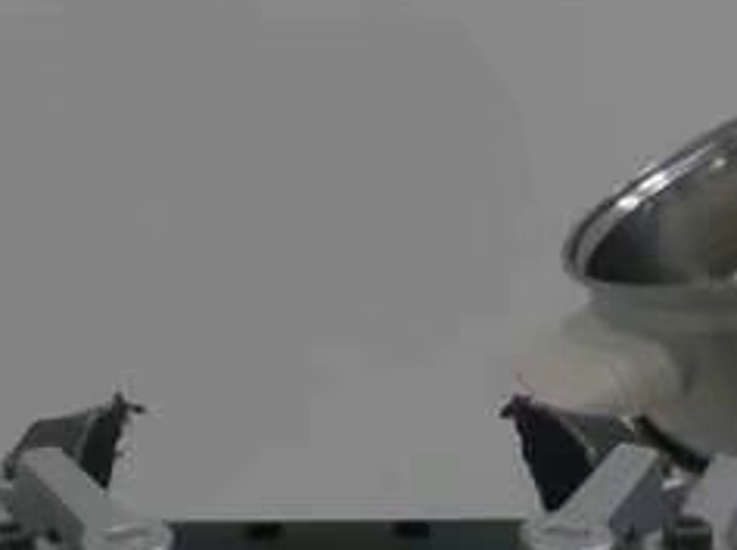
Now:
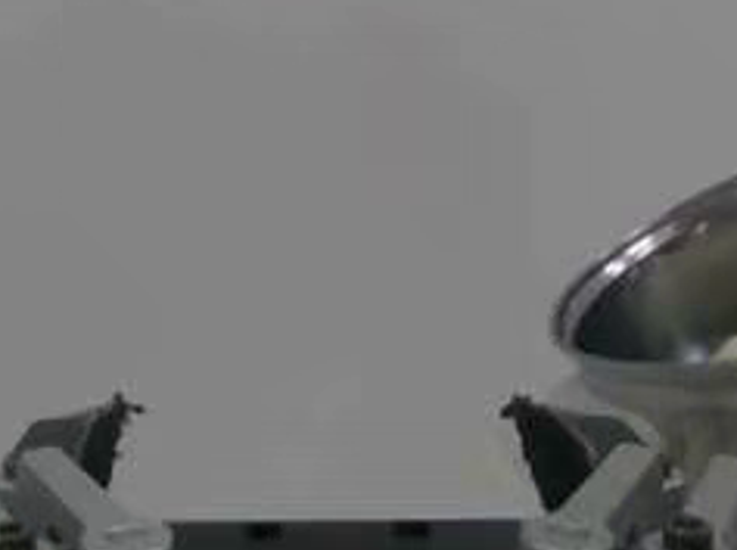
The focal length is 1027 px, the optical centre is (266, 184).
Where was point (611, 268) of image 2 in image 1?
[623, 203]
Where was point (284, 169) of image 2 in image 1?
[296, 111]
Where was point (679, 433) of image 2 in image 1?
[690, 359]
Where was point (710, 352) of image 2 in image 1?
[722, 277]
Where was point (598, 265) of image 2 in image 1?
[610, 201]
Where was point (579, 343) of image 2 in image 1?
[593, 272]
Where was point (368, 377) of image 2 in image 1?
[380, 318]
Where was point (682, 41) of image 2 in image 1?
out of view
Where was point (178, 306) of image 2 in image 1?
[191, 248]
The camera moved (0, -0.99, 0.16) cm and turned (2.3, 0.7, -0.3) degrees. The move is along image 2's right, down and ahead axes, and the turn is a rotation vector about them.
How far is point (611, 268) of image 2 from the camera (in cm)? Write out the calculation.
Match in image 1: (623, 203)
Lens distortion: small
Corrected for the turn = (623, 203) rotated by (-2.3, -0.7, 0.3) degrees = (609, 246)
Parallax in y = 246 - 268 = -22 px
Pixels from centre = 246 - 184 = 62 px
Depth = (focal length × move down - pixels from centre × move ahead) / parallax = (1027 × (-0.99) - 62 × 0.16) / (-22) = (-1016.73 - 9.92) / (-22) = -1026.65 / (-22) = 46.7 cm
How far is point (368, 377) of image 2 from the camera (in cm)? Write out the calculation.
Match in image 1: (380, 318)
Lens distortion: small
Corrected for the turn = (380, 318) rotated by (-2.3, -0.7, 0.3) degrees = (367, 361)
Parallax in y = 361 - 377 = -16 px
Pixels from centre = 361 - 184 = 177 px
Depth = (focal length × move down - pixels from centre × move ahead) / parallax = (1027 × (-0.99) - 177 × 0.16) / (-16) = (-1016.73 - 28.32) / (-16) = -1045.05 / (-16) = 65.3 cm
